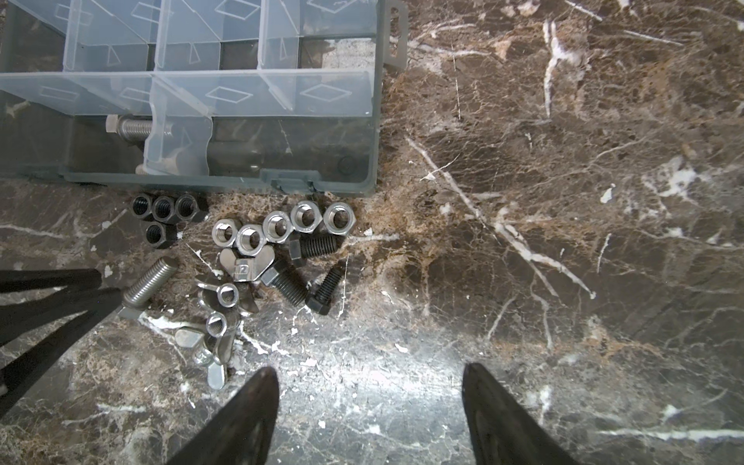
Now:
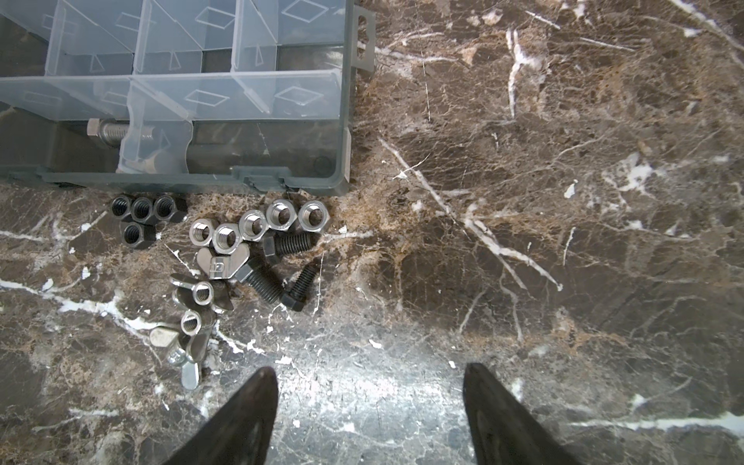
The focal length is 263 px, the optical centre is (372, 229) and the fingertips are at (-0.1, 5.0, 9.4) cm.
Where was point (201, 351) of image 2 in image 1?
[226, 351]
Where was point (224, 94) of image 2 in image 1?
[247, 91]
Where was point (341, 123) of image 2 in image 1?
[371, 124]
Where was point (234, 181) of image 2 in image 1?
[261, 184]
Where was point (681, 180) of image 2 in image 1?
[727, 186]
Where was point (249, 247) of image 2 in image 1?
[273, 250]
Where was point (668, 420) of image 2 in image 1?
[700, 431]
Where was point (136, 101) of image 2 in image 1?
[158, 99]
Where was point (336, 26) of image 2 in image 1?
[362, 16]
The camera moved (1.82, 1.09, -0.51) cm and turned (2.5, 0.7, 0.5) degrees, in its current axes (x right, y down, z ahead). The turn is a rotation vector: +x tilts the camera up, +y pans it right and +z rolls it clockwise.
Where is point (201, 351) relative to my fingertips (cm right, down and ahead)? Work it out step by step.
Match in image 1: (226, 351)
Lens distortion: small
Without the rotation = (226, 351) rotated by (-2.5, -0.7, -0.5) degrees = (220, 367)
Parallax in x = 220 - 201 = 19 px
Pixels from centre = 220 - 372 = -152 px
Depth = (focal length * move right - pixels from centre * move ahead) / parallax = (263 * 1.82 - (-152) * (-0.51)) / 19 = (478.66 - 77.52) / 19 = 401.14 / 19 = 21.1 cm
Right of the camera: about -13.7 cm
Down from the camera: about 9.2 cm
Offset = (right, down, depth) - fingertips = (-13.7, 9.2, 21.1) - (-0.1, 5.0, 9.4) = (-13.6, 4.2, 11.7) cm
Between the fingers? no
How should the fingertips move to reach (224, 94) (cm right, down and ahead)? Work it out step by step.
Match in image 1: (247, 91)
Lens distortion: small
Without the rotation = (247, 91) rotated by (-2.5, -0.7, -0.5) degrees = (245, 106)
Parallax in x = 245 - 224 = 21 px
Pixels from centre = 245 - 372 = -127 px
Depth = (focal length * move right - pixels from centre * move ahead) / parallax = (263 * 1.82 - (-127) * (-0.51)) / 21 = (478.66 - 64.77) / 21 = 413.89 / 21 = 19.7 cm
Right of the camera: about -11.2 cm
Down from the camera: about -9.5 cm
Offset = (right, down, depth) - fingertips = (-11.2, -9.5, 19.7) - (-0.1, 5.0, 9.4) = (-11.1, -14.5, 10.3) cm
Between the fingers? no
